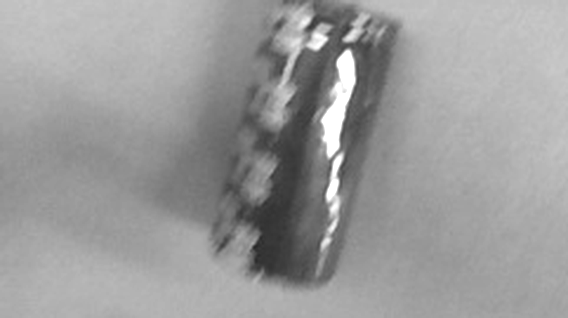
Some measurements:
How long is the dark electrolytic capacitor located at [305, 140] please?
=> about 6.2 cm
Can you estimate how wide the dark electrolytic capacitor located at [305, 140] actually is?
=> about 2.8 cm
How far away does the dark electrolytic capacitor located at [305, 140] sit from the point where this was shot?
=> about 19.6 cm
